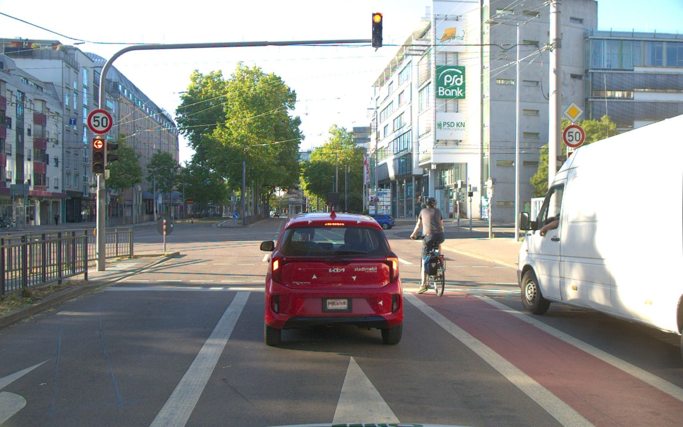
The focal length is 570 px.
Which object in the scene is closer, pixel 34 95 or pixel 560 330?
pixel 560 330

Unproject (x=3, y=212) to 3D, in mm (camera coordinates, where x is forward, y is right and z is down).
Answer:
(60250, -36092, 298)

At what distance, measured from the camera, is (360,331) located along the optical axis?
6891 mm

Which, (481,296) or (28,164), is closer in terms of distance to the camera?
(481,296)

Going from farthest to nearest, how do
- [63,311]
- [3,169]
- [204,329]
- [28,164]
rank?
[28,164], [3,169], [63,311], [204,329]

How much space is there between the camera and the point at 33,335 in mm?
7024

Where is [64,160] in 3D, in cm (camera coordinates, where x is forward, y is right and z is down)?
(7811, -3838, -641)

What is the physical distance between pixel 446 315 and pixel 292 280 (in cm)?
326

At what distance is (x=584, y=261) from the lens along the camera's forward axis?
298 inches

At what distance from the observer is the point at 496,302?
10.1 m

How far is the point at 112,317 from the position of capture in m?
8.14

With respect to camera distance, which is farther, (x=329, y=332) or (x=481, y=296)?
(x=481, y=296)

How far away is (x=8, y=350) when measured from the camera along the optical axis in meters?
6.33

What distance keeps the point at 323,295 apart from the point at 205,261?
11.6 meters

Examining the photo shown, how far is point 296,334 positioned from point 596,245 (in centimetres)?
394

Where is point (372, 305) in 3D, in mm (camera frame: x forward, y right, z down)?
(6330, 277, 999)

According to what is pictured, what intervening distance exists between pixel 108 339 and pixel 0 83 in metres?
62.3

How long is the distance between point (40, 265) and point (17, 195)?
55.0 meters

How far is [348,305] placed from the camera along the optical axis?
628cm

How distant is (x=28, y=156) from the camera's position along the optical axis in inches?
2615

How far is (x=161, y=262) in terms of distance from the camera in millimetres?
16793

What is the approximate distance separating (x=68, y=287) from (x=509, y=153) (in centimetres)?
5883

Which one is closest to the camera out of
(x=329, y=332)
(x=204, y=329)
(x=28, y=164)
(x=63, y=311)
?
(x=329, y=332)
